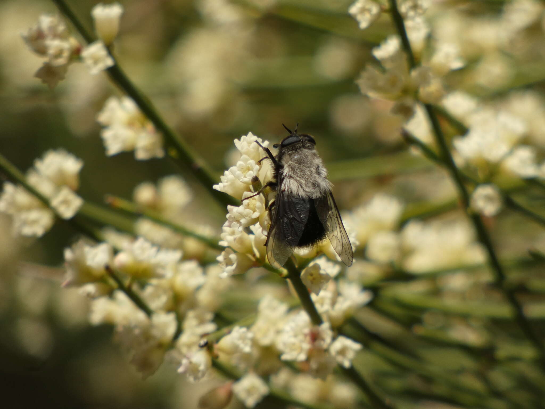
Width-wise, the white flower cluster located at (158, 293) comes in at 1.3 centimeters.
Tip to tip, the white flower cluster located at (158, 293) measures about 2.1 centimeters.
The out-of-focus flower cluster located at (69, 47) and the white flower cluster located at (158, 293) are 3.2 centimeters apart.
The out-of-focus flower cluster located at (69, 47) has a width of 1.0 centimeters.
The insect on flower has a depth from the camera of 9.5 centimeters.
